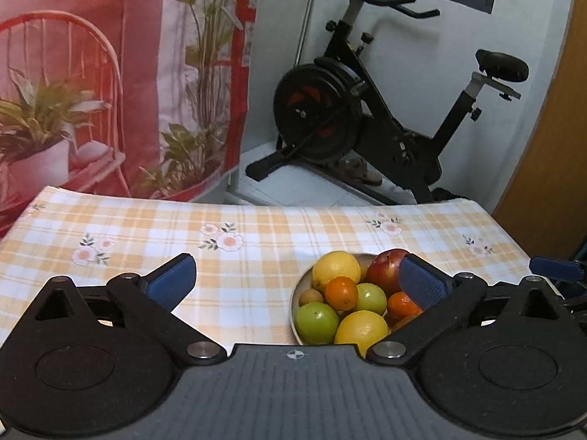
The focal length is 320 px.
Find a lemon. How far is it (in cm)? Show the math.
Pixel: (336, 262)
Edges: (311, 275), (359, 264)
Span in the image = sqrt((359 - 311)**2 + (275 - 264)**2) = 49 px
Physical span ~ 5.9 cm
Depth = focal length * physical span / span in the image = 320 * 5.9 / 49 = 38.5 cm
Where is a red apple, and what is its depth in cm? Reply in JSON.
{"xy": [383, 270], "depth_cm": 35.6}
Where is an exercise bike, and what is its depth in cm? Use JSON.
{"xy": [322, 121], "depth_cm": 138.5}
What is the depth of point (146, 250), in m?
0.39
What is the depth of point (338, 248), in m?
0.46
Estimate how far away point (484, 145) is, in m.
1.25
